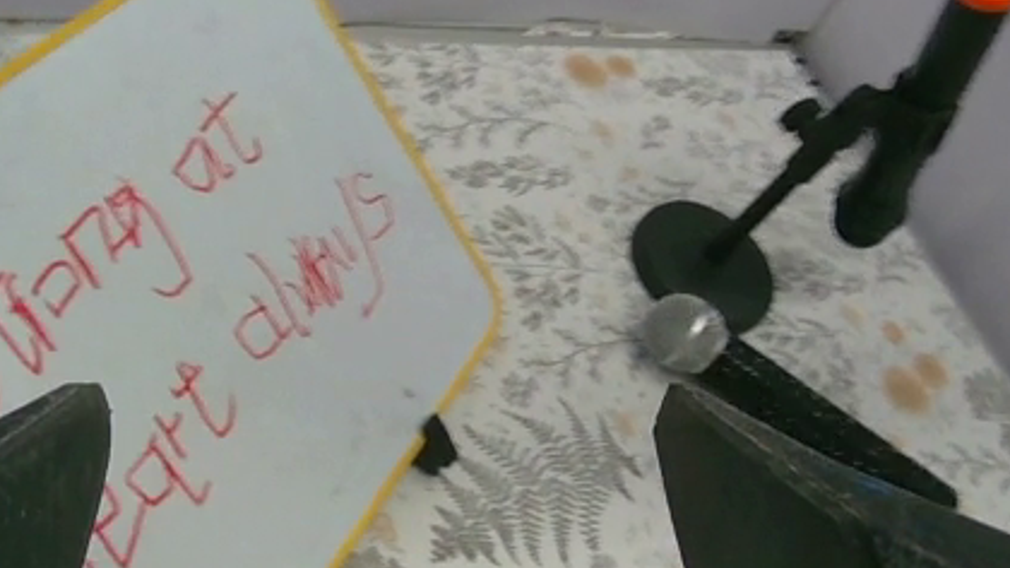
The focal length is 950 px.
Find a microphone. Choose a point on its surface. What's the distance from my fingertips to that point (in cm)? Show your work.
Where the fingertips would meet: pixel (383, 407), depth ≈ 14.9 cm
Microphone: pixel (917, 114), depth ≈ 55.4 cm
Forward = object depth − fingertip depth = 55.4 − 14.9 = 40.5 cm
Right of the fingertips ≈ 31.2 cm
Down from the fingertips ≈ -12.4 cm
Total distance = √(forward² + right² + down²) = √(40.5² + 31.2² + (-12.4)²) = 52.6 cm
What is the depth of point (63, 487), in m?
0.133
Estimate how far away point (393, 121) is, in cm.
53.5
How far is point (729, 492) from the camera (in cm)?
12.1
